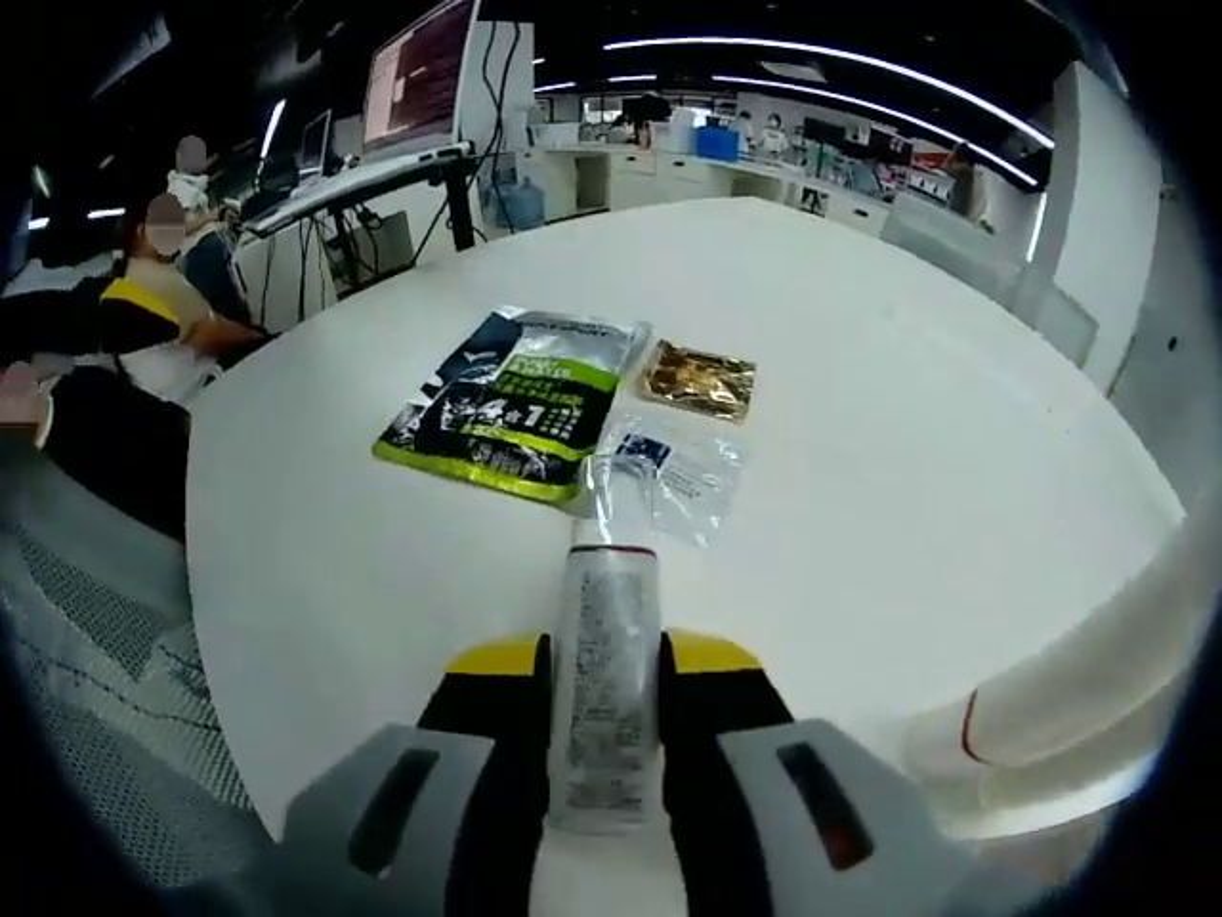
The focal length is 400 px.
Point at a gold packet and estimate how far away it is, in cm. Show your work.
Position in the image: (707, 383)
Edges: (646, 367), (751, 394)
Span in the image = √((751 - 646)² + (394 - 367)²) = 108 px
Real span ≈ 6.3 cm
Depth = focal length × real span / span in the image = 400 × 6.3 / 108 = 23.3 cm
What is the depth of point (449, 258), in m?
0.398
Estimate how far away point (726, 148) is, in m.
2.000
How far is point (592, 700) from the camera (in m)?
0.085
